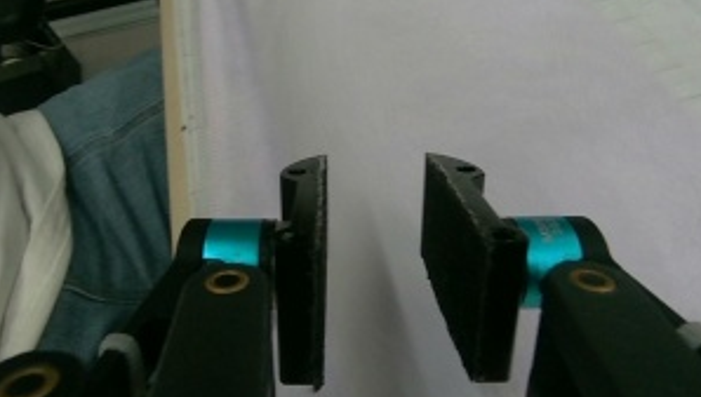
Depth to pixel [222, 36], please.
290 millimeters
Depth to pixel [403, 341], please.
186 millimeters
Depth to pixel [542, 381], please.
74 millimeters
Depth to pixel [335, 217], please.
217 millimeters
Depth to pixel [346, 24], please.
286 millimeters
